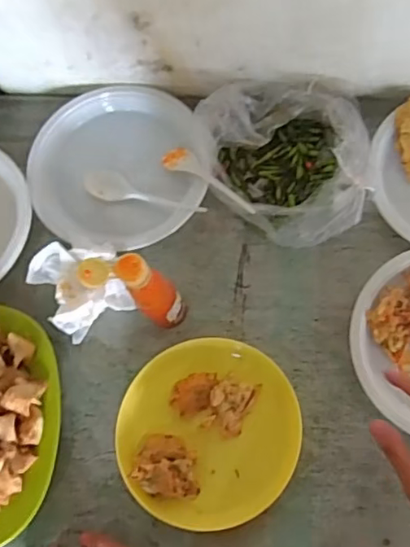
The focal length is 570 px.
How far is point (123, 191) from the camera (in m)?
0.637
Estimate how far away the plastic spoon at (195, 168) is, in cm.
63.4
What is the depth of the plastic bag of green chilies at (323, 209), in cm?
64.0
